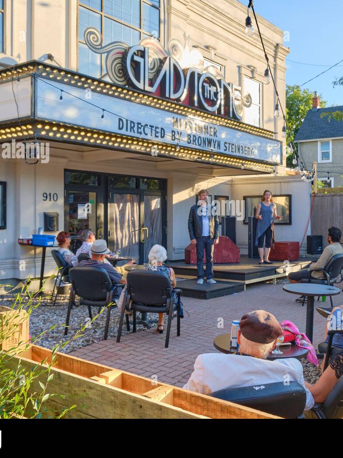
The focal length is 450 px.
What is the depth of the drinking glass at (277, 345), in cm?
369.7
